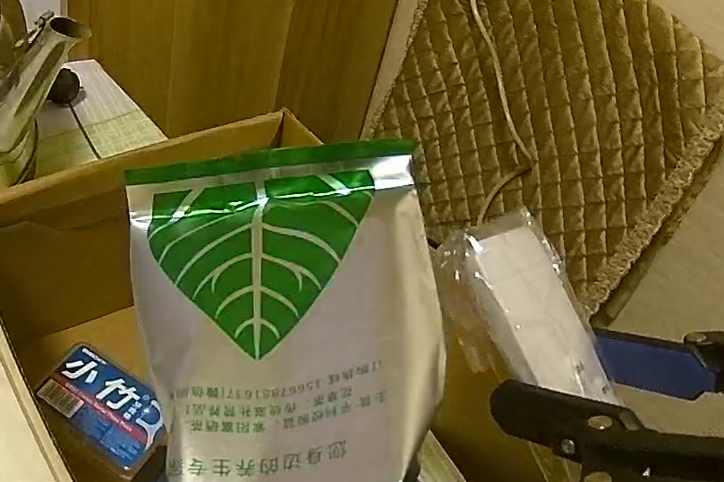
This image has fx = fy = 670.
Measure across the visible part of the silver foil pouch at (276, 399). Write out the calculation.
Physical span ~ 5.0 cm
Edges: (160, 399), (438, 400)
Span in pixels = sqrt((438 - 160)**2 + (400 - 399)**2) = 278 px
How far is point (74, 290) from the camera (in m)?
0.403
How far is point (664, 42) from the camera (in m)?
0.558
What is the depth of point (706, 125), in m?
0.540
